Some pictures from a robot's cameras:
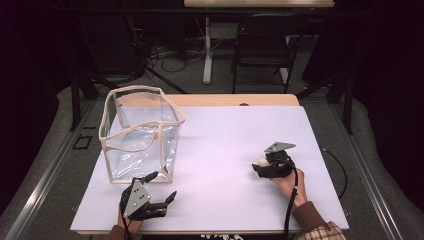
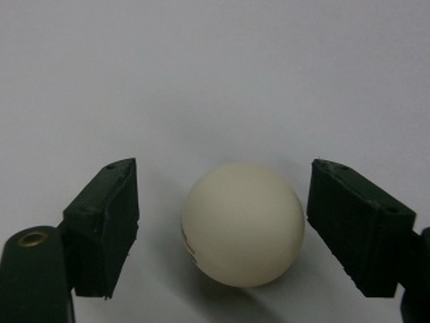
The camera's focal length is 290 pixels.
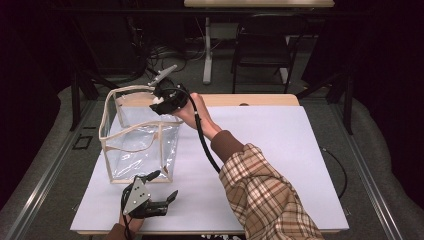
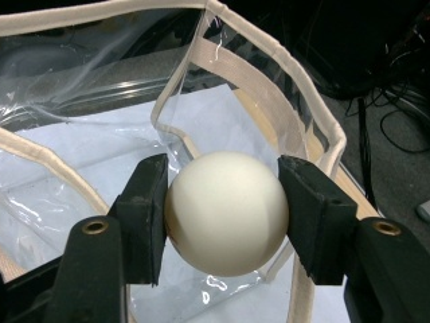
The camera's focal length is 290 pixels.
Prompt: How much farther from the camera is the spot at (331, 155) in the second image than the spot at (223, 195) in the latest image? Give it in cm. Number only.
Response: 4.7

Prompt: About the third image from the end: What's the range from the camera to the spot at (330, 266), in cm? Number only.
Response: 11.1

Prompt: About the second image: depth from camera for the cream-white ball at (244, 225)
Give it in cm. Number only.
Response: 8.0

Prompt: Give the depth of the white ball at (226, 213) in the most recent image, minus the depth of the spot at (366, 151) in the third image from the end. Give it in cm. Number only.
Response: -5.1

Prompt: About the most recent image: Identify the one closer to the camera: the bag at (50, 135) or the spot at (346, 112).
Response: bag at (50, 135)

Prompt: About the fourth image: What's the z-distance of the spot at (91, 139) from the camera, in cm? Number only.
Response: 36.0

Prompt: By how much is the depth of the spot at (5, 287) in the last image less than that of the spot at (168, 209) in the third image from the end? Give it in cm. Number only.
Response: 6.0

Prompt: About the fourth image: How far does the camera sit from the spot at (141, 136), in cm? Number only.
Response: 37.8

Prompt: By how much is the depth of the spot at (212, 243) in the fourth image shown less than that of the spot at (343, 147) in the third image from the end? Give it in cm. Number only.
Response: 5.2

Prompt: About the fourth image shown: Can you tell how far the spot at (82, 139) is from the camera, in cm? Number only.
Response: 35.7

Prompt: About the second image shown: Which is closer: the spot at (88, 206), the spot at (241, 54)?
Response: spot at (88, 206)

